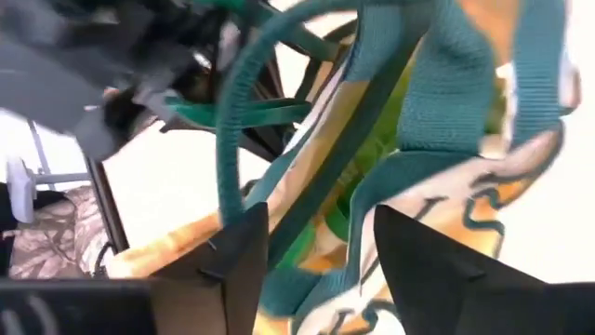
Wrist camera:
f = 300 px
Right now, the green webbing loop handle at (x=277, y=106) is 6 cm from the gripper tips.
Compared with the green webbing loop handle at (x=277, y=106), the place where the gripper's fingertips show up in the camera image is lower.
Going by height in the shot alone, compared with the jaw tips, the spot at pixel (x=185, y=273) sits lower.
